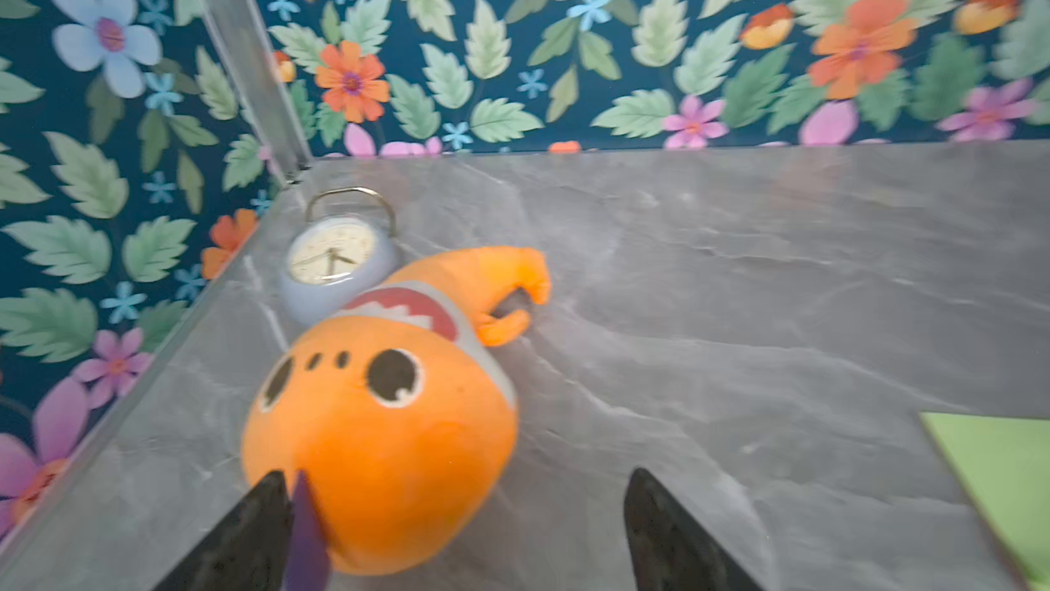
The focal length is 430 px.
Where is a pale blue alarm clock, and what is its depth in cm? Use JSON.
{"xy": [342, 257], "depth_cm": 31.4}
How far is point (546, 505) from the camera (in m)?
0.220
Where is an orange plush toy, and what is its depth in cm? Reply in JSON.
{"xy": [385, 416], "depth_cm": 15.5}
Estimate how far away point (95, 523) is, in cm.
24.6
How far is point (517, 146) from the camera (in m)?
0.505
